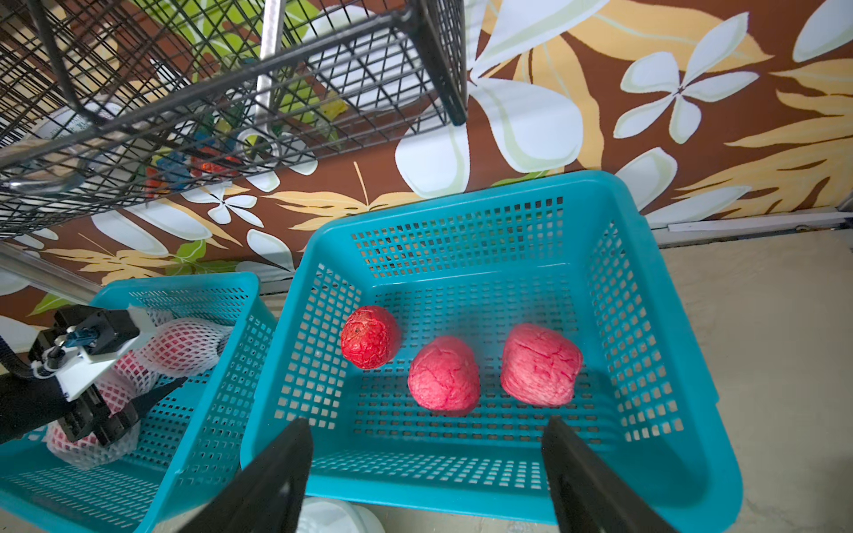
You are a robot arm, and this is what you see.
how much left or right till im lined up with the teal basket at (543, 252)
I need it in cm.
14.0 to the right
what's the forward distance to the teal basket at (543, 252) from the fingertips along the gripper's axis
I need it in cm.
26.6
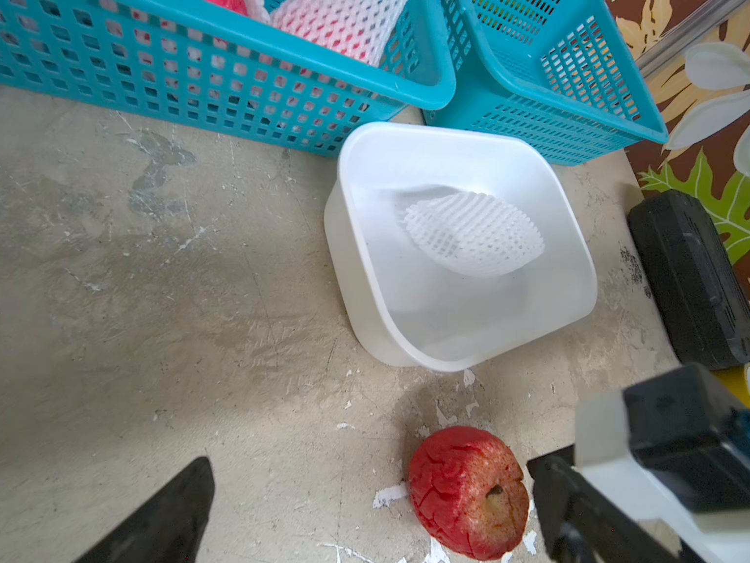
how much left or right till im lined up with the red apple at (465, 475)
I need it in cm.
4.9 to the right
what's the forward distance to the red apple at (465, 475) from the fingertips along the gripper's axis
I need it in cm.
5.8
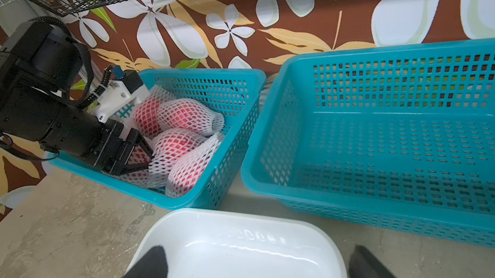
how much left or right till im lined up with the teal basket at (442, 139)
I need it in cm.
27.2 to the right
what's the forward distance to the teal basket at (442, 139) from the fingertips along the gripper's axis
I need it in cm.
25.1
